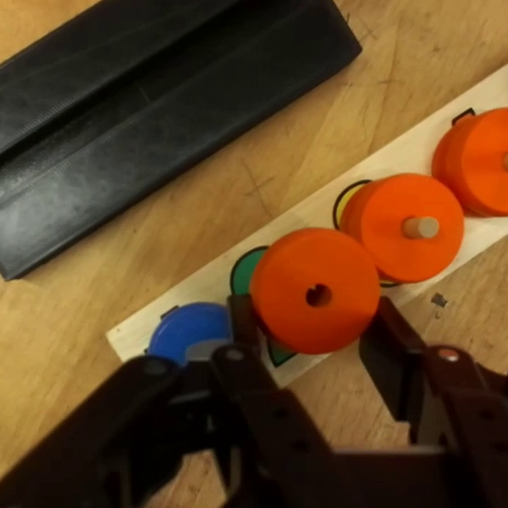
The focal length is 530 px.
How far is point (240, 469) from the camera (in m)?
0.102
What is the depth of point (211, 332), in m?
0.169
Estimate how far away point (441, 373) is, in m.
0.119
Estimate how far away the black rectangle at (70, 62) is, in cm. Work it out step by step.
True span ≈ 2.5 cm
Edge pixels: (50, 32), (91, 94)
Span in the image = √((91 − 50)² + (94 − 32)²) = 74 px
Distance = focal length × true span / span in the image = 530 × 2.5 / 74 = 17.9 cm
